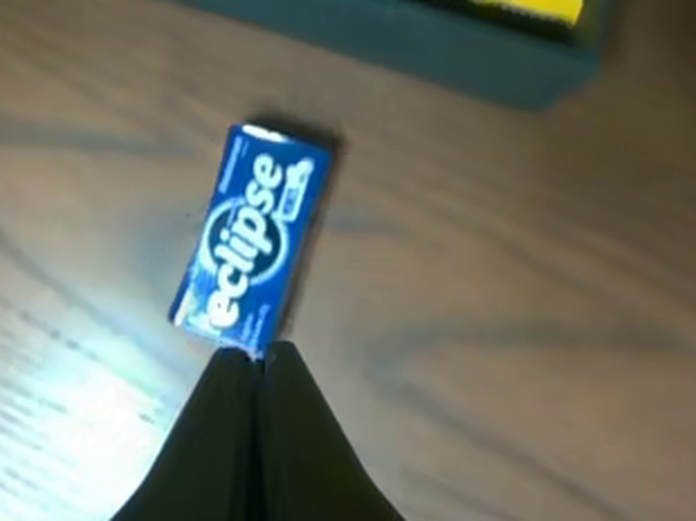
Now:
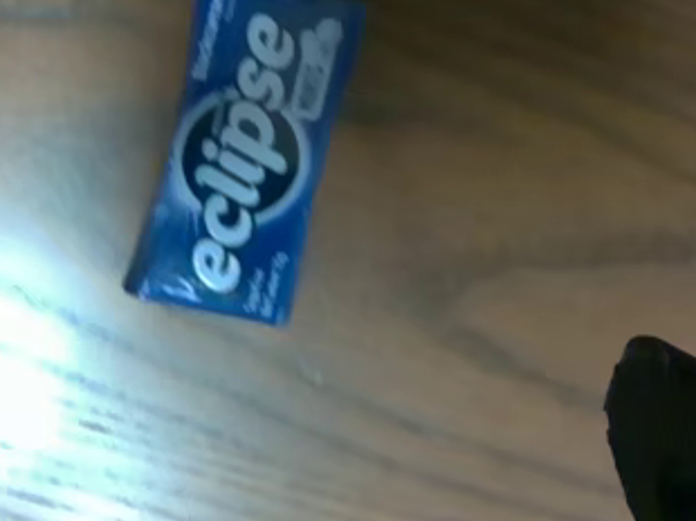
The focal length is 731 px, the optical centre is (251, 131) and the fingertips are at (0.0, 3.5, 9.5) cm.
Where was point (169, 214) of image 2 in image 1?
[197, 273]
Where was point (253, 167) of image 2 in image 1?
[250, 248]
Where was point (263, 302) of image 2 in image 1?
[252, 336]
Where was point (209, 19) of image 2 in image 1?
[231, 155]
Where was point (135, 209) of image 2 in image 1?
[181, 270]
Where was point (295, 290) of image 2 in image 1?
[275, 332]
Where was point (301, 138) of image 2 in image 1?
[283, 232]
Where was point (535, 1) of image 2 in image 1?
[460, 153]
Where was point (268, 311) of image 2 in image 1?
[254, 342]
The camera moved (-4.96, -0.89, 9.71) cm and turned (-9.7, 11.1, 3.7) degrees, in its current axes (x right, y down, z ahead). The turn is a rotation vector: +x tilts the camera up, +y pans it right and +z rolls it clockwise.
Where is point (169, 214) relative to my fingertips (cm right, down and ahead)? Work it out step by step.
Match in image 1: (197, 273)
Lens distortion: small
Corrected for the turn = (197, 273) rotated by (9.7, -11.1, -3.7) degrees = (58, 158)
Disparity in x = 58 - 169 = -111 px
Pixels from centre = 58 - 251 = -193 px
Depth = (focal length * move right - pixels from centre * move ahead) / disparity = (731 * (-4.96) - (-193) * 9.71) / (-111) = (-3625.76 - (-1874.03)) / (-111) = -1751.73 / (-111) = 15.8 cm
Right of the camera = (x - centre x) * depth / focal length = (169 - 251) * 15.8 / 731 = -1.8 cm
Down from the camera = (y - centre y) * depth / focal length = (214 - 131) * 15.8 / 731 = 1.8 cm
From the fingertips = (right, down, depth) - fingertips = (-1.8, 1.8, 15.8) - (0.0, 3.5, 9.5) = (-1.8, -1.7, 6.3) cm
Is that point where the fingertips would close? no
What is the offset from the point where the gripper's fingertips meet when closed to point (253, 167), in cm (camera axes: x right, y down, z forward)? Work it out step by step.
Match in image 1: (250, 248)
Lens distortion: small
Corrected for the turn = (250, 248) rotated by (9.7, -11.1, -3.7) degrees = (111, 128)
Disparity in x = 111 - 253 = -142 px
Pixels from centre = 111 - 251 = -140 px
Depth = (focal length * move right - pixels from centre * move ahead) / disparity = (731 * (-4.96) - (-140) * 9.71) / (-142) = (-3625.76 - (-1359.4)) / (-142) = -2266.36 / (-142) = 16.0 cm
Right of the camera = (x - centre x) * depth / focal length = (253 - 251) * 16.0 / 731 = 0.0 cm
Down from the camera = (y - centre y) * depth / focal length = (167 - 131) * 16.0 / 731 = 0.8 cm
From the fingertips = (right, down, depth) - fingertips = (0.0, 0.8, 16.0) - (0.0, 3.5, 9.5) = (0.0, -2.7, 6.5) cm
Is that point where the fingertips would close? no
